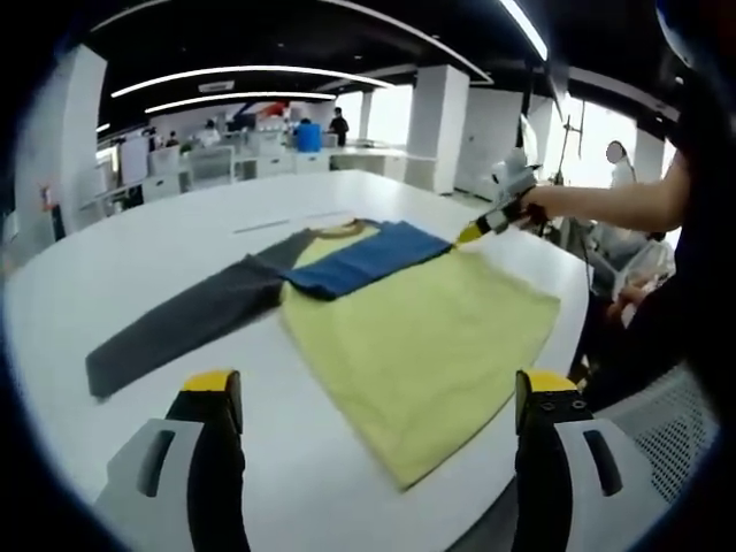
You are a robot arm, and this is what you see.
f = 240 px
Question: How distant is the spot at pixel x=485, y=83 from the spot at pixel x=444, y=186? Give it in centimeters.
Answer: It's about 258.6 centimeters.

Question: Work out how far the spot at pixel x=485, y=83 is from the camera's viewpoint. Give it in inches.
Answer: Depth: 141.2 inches.

